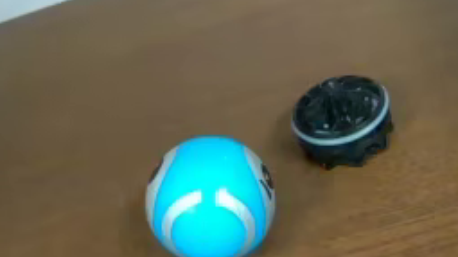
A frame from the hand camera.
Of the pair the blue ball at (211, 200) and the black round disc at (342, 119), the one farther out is the black round disc.
